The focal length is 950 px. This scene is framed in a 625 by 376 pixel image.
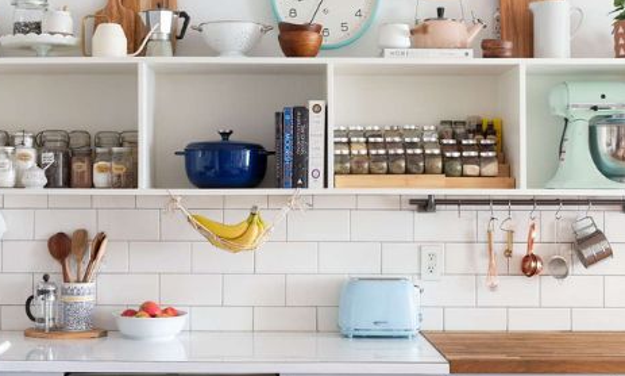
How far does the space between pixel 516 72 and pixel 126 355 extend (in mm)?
1469

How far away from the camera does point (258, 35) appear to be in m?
3.08

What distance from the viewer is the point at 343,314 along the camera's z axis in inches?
122

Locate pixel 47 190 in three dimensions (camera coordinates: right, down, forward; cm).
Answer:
(-83, 1, 302)

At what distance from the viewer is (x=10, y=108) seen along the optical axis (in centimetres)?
327

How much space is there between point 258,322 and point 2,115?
1124mm

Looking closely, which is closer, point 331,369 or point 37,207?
point 331,369

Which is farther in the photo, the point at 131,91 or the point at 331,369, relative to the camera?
the point at 131,91

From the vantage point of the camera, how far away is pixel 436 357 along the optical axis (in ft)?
8.93

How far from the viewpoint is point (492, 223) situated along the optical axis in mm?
3235

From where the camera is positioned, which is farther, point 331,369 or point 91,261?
point 91,261

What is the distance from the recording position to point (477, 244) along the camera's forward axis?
3235 mm

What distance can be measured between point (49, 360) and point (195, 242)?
0.70m

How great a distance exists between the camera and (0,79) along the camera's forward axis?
327cm

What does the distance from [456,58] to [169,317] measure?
122cm

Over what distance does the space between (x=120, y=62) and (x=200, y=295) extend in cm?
83

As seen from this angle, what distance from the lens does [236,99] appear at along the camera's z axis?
3.25m

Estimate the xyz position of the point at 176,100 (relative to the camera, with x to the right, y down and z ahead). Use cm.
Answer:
(-46, -30, 325)

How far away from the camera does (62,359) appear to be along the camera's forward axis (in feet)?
8.91

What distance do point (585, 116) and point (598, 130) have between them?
6 centimetres

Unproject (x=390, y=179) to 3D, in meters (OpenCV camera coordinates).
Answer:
(0.25, -0.03, 3.00)
